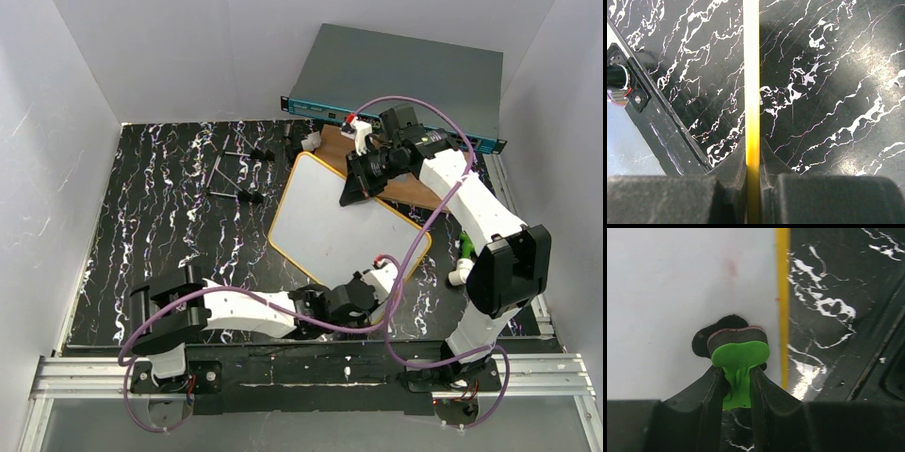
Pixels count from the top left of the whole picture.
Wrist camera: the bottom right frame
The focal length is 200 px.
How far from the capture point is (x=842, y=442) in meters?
0.03

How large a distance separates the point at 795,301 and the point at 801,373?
8.0 cm

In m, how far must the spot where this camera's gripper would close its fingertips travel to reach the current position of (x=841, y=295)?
0.16

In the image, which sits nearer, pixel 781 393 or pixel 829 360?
pixel 781 393

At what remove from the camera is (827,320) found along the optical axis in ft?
0.75

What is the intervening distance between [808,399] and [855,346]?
0.253ft

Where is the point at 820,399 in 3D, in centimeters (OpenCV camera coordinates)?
(6.6, 6.1, 21.5)

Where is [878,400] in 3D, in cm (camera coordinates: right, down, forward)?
(12.6, 6.2, 21.6)

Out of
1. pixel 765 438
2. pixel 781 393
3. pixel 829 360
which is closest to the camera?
pixel 765 438

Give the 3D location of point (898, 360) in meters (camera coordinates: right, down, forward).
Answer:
(0.149, 0.021, 0.221)

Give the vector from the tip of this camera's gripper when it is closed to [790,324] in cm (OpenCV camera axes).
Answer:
(5.3, -3.7, 8.0)

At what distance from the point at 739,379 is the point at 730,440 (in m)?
0.11

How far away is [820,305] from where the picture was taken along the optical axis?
23.3 centimetres

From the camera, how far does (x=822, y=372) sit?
21.9 centimetres

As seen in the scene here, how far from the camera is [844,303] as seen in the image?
0.766 feet

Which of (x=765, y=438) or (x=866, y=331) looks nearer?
(x=765, y=438)

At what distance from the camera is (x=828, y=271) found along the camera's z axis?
241 millimetres

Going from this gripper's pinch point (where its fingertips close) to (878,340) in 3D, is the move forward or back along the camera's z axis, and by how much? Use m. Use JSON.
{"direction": "forward", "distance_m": 0.079}

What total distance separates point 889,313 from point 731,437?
0.22m

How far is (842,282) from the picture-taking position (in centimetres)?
23.8

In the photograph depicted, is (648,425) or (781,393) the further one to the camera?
(781,393)

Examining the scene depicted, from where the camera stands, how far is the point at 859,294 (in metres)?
0.24

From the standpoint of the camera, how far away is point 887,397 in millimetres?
216

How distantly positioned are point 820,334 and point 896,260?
0.411ft

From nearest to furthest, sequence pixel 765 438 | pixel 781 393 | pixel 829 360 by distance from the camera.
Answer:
1. pixel 765 438
2. pixel 781 393
3. pixel 829 360

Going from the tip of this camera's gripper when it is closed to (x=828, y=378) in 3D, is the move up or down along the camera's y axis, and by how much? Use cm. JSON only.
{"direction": "down", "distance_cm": 2.1}

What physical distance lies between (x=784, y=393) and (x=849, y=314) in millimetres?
175
